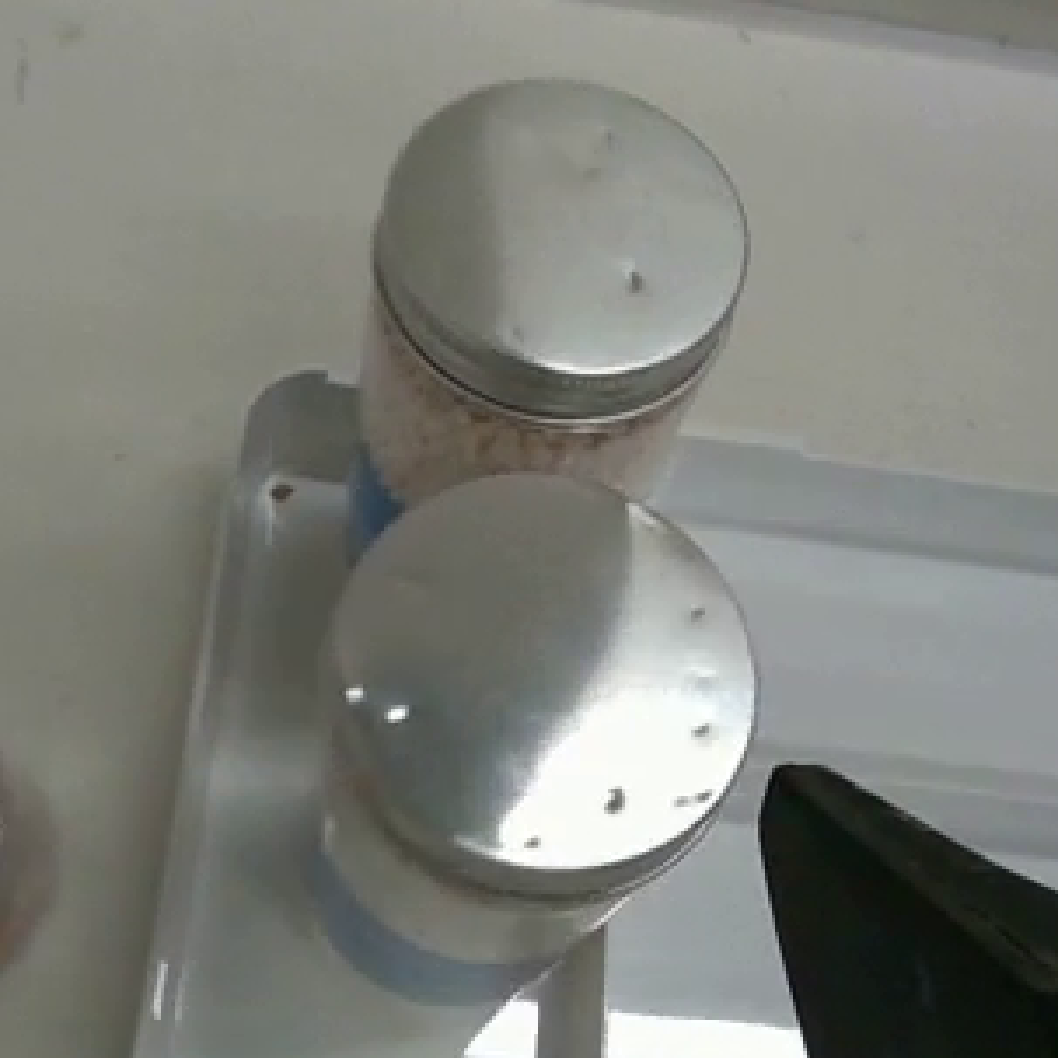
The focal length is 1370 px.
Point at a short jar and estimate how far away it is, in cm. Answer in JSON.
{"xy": [560, 253], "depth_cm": 20.6}
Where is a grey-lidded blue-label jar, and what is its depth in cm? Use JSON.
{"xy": [535, 654], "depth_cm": 17.9}
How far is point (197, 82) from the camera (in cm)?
40.7
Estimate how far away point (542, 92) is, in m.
0.22
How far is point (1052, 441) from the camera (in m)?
0.39
